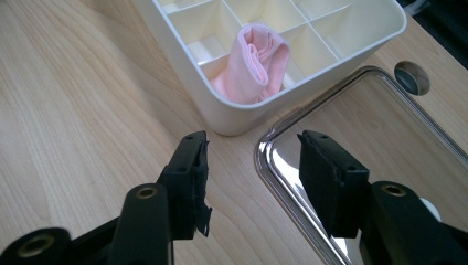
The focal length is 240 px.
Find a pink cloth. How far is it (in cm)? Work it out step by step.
Pixel: (247, 82)
Opposite edges: (231, 53), (281, 82)
Span in the image = sqrt((281 - 231)^2 + (82 - 53)^2) = 58 px
True span ≈ 4.6 cm
Distance from the camera = focal length * true span / span in the image = 240 * 4.6 / 58 = 19.0 cm
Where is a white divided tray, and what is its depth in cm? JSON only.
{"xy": [333, 30], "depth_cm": 27.4}
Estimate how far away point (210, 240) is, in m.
0.194
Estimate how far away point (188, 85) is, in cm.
21.1
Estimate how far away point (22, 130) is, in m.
0.197
